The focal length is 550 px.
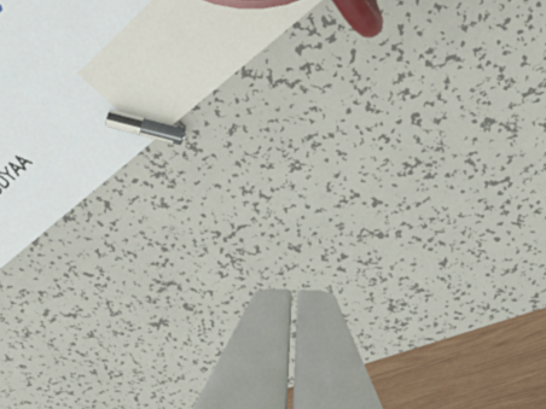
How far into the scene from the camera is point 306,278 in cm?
39.4

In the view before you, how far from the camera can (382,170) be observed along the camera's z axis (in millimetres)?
336

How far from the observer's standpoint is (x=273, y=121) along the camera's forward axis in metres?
0.320

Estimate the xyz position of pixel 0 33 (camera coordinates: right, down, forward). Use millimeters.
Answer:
(-148, -93, 296)

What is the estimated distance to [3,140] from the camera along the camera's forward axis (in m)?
0.338

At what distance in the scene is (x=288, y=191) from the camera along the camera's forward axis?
0.350 meters

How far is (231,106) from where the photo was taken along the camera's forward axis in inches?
12.46

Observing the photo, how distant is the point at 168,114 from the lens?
1.047 ft

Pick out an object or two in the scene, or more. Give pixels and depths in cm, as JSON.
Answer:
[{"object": "battery", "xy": [145, 127], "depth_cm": 31.4}]

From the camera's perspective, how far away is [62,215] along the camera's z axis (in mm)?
371
